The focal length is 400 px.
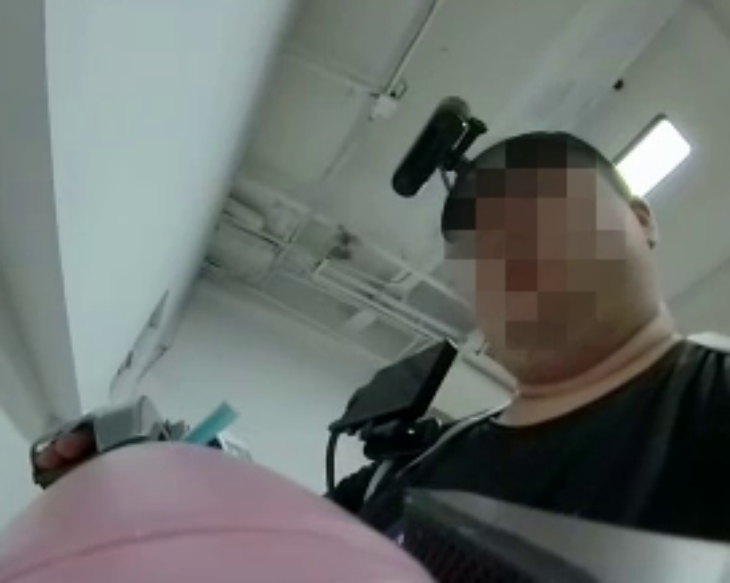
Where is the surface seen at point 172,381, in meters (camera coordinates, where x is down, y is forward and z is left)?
(0.545, 2.167, 1.104)

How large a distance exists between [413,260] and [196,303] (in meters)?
1.409

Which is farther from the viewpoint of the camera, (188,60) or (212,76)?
(212,76)

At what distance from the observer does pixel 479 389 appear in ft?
9.294

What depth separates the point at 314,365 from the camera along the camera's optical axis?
2.805m

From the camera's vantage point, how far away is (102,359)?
3.133 feet

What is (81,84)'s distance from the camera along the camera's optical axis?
0.295 metres

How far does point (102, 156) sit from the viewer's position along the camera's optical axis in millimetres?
419

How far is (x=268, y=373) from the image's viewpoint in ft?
8.459

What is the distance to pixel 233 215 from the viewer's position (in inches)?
89.23

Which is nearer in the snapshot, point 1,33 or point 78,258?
point 1,33

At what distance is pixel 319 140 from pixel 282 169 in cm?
26.4

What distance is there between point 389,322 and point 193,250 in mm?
1517

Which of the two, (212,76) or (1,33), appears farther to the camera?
(212,76)

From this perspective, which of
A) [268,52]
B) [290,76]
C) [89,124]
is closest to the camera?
[89,124]

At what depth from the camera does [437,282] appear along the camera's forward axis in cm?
255.1

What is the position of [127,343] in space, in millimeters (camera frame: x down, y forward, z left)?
(186, 1221, 806)

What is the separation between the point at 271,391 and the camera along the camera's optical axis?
2517 millimetres

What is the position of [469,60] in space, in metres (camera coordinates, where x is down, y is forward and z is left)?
(-0.994, 1.773, -0.515)

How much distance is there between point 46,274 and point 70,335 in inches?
7.37

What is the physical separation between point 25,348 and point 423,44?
1.923 meters

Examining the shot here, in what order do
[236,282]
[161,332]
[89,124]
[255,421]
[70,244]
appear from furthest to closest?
[236,282] > [255,421] > [161,332] > [70,244] > [89,124]

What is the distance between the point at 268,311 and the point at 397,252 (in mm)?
983
